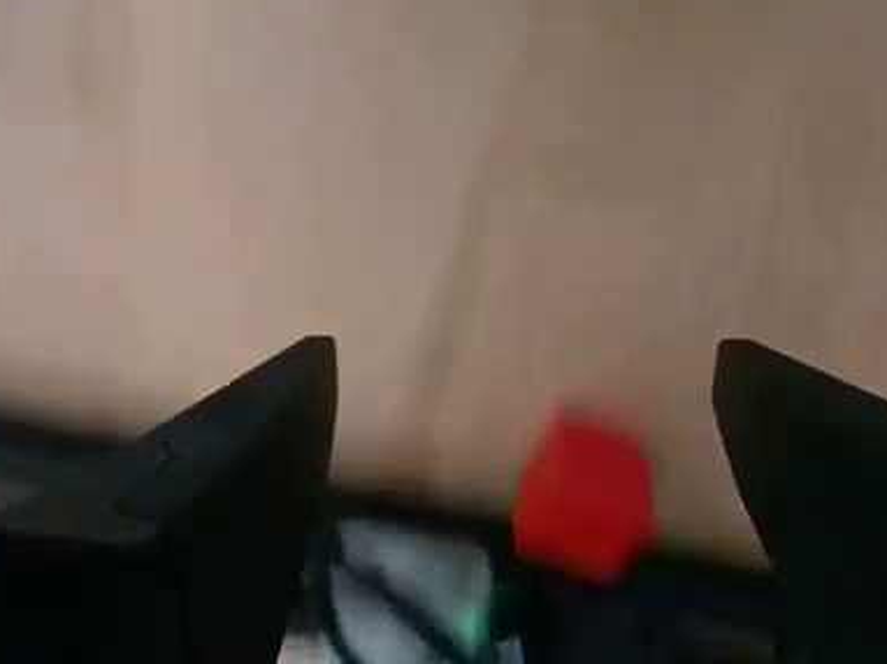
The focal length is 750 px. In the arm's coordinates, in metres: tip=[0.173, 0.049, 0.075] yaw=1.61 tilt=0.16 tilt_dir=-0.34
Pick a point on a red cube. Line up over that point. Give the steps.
Red cube: at (586, 493)
Where the gripper would land: (522, 163)
Gap right in the picture ~ 0.022 m
Gap up in the picture ~ -0.089 m
Picture right, in the arm's axes = (cos(yaw), sin(yaw)) = (cos(1.61), sin(1.61)) = (-0.039, 0.999)
Picture up, in the arm's axes = (-sin(yaw), cos(yaw)) = (-0.999, -0.039)
Move = gap right * picture right + gap up * picture up = 0.022 * (-0.039, 0.999) + (-0.089) * (-0.999, -0.039) = (0.088, 0.025) m
Goal = tip + move = (0.173, 0.049) + (0.088, 0.025) = (0.261, 0.074) m
Length of the move = sqrt(0.088**2 + 0.025**2) = 0.091 m
Lined up before moving (within 0.02 m)? 0.091 >= 0.02, so no
